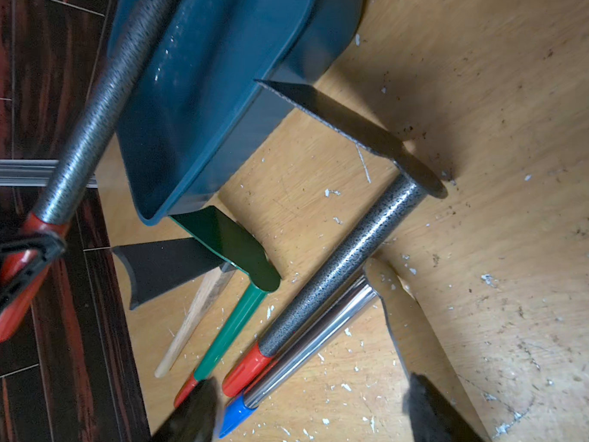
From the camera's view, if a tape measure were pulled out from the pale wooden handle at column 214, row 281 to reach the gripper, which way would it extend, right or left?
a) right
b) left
a

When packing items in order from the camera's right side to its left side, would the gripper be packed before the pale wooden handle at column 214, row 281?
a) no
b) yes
b

